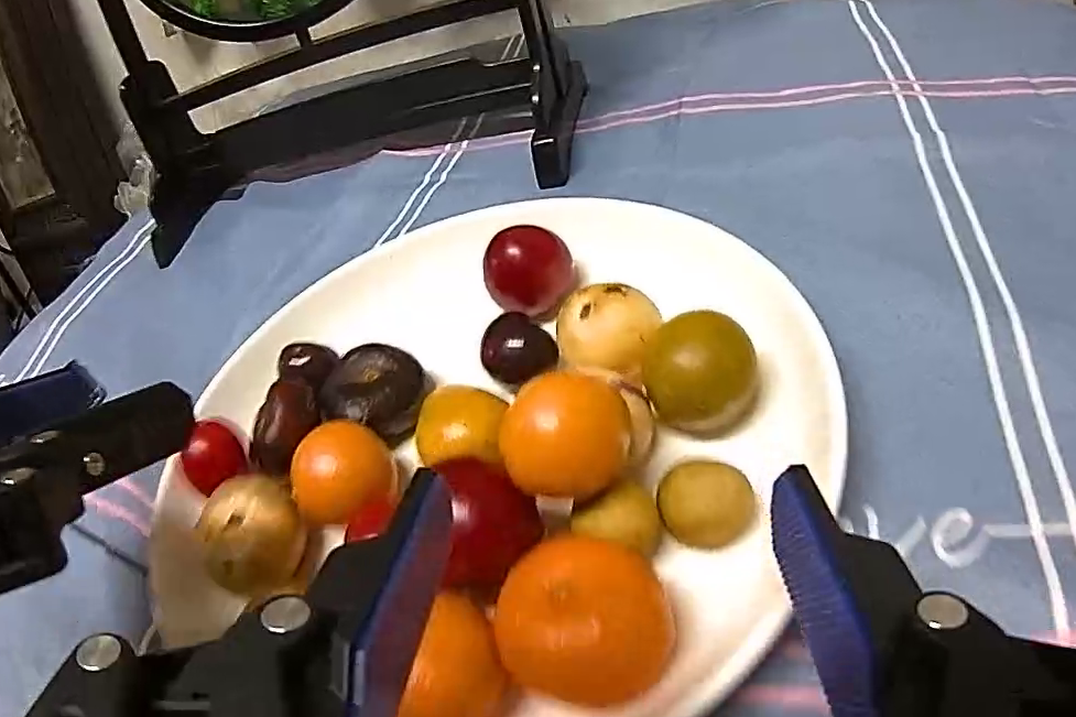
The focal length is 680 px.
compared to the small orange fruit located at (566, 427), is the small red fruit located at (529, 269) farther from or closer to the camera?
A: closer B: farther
B: farther
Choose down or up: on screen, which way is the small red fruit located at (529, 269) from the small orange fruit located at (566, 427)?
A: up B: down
A: up
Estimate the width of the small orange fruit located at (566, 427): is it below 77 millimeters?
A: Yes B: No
A: Yes
